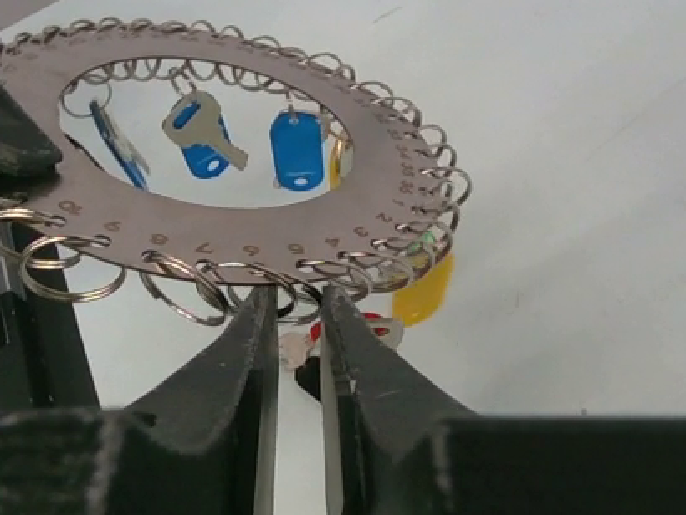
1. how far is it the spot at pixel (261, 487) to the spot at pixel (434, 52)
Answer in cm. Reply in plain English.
It comes to 45.6 centimetres.
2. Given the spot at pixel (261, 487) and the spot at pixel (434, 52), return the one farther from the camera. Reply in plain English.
That would be the spot at pixel (434, 52).
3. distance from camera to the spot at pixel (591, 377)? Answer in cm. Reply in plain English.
It's 36.7 centimetres away.
